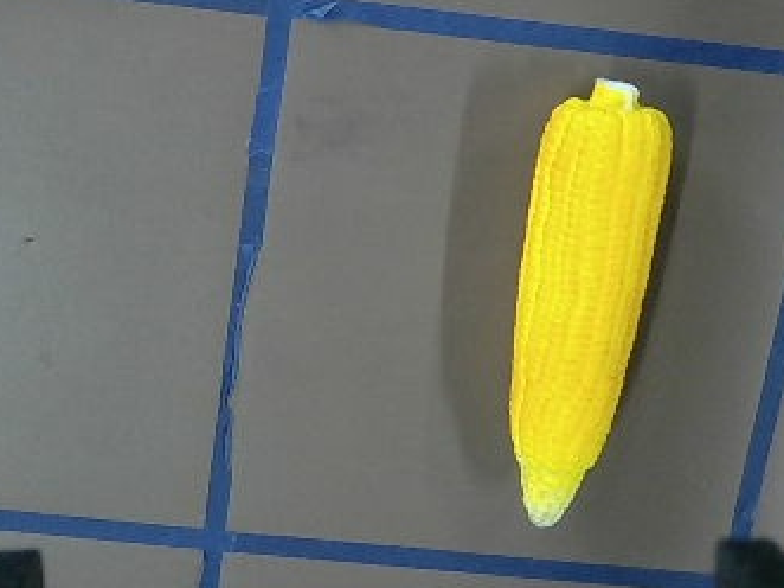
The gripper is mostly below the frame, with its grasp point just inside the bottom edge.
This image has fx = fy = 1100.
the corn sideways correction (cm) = right: 10
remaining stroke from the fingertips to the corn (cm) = 27
